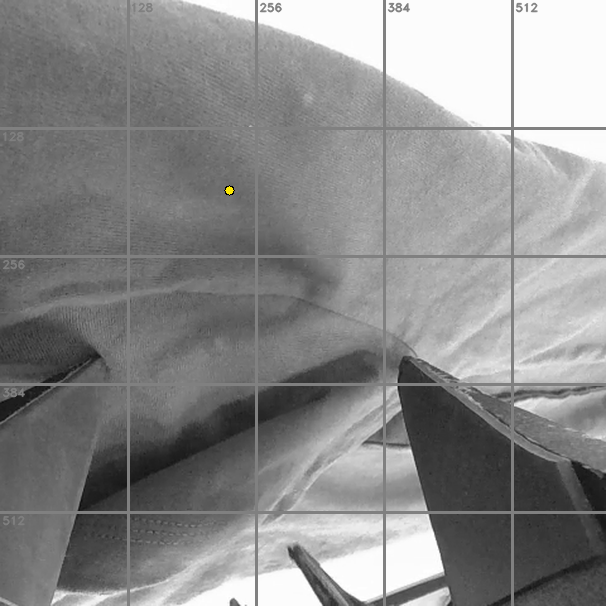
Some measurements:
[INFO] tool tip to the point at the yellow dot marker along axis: 2 cm
